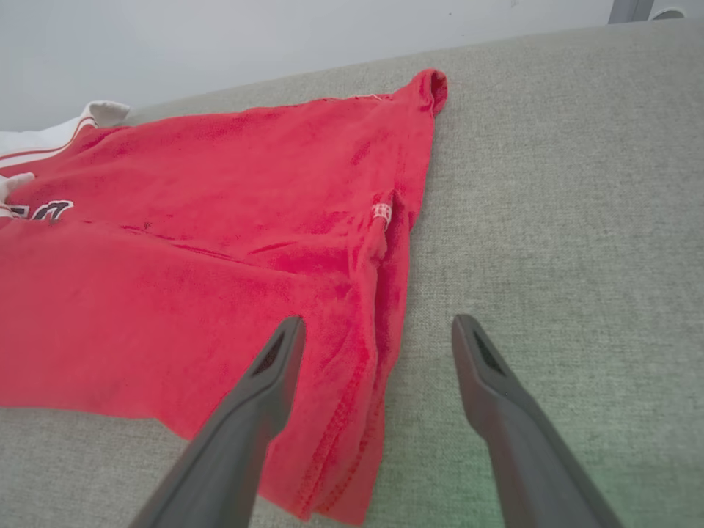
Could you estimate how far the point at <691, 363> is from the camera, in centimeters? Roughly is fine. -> Estimated at 12 cm.
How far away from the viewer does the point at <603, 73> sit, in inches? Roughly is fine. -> About 8 in.
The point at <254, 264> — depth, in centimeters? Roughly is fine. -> Around 17 cm.
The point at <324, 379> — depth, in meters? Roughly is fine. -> It's 0.13 m away.
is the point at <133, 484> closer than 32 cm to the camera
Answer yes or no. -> Yes
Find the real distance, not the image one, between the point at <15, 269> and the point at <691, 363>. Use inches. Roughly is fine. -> My estimate is 13 in.
